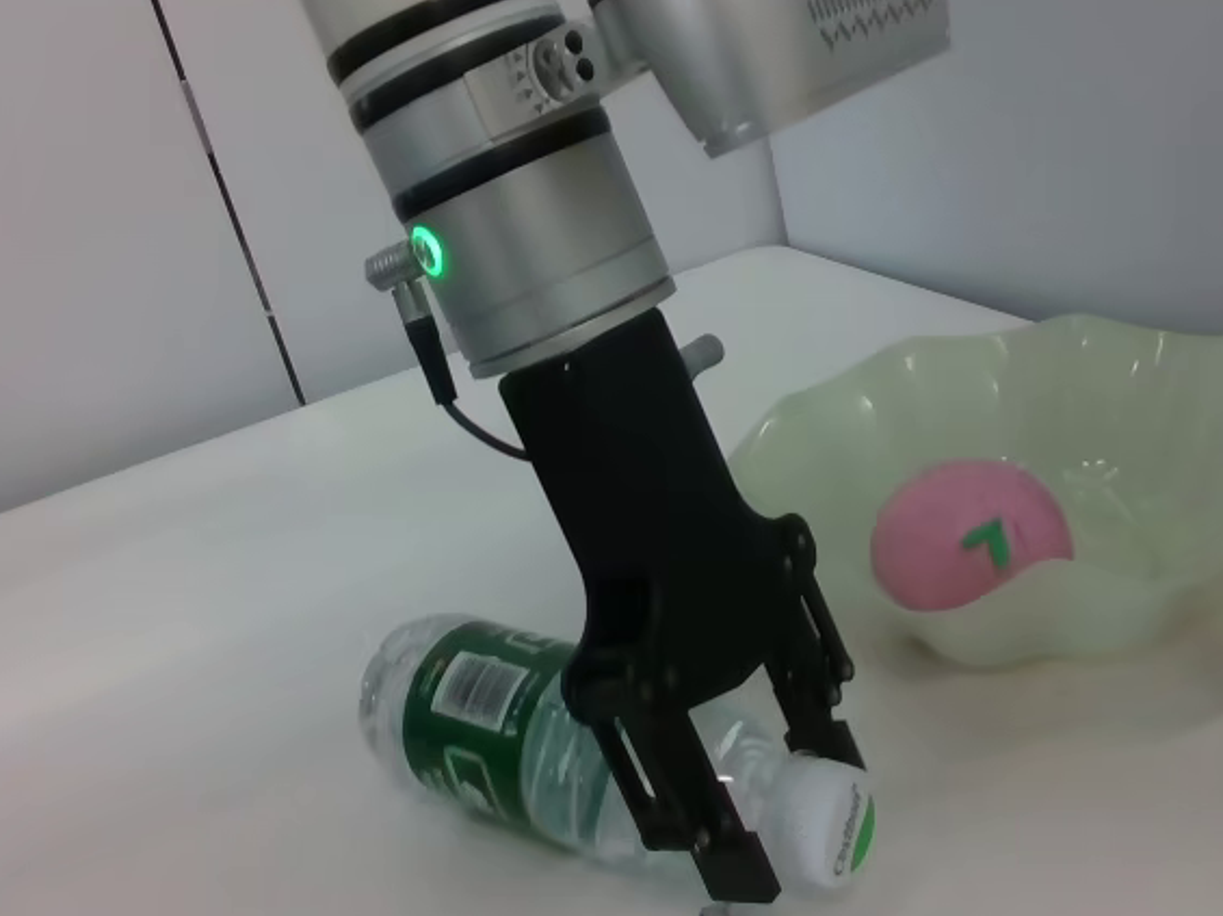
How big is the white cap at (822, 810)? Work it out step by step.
Real size ~ 3.6 cm
Opposite edges: (804, 890), (834, 761)
Size in the image = sqrt((834 - 804)**2 + (890 - 761)**2) = 132 px
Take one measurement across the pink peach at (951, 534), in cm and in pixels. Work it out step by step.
Real size ~ 6.5 cm
Opposite edges: (872, 570), (1048, 492)
Size in the image = sqrt((1048 - 872)**2 + (570 - 492)**2) = 193 px
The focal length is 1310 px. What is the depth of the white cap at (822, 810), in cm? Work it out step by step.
Distance from the camera = focal length * real size / size in the image = 1310 * 3.6 / 132 = 35.7 cm
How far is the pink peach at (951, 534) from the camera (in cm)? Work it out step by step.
Distance from the camera = focal length * real size / size in the image = 1310 * 6.5 / 193 = 44.1 cm
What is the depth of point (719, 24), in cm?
27.8
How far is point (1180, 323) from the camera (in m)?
0.647
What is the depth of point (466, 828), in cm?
44.1
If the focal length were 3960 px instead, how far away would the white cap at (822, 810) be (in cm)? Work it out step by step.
Distance from the camera = focal length * real size / size in the image = 3960 * 3.6 / 132 = 108.0 cm
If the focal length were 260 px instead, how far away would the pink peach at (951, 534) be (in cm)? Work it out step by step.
Distance from the camera = focal length * real size / size in the image = 260 * 6.5 / 193 = 8.8 cm
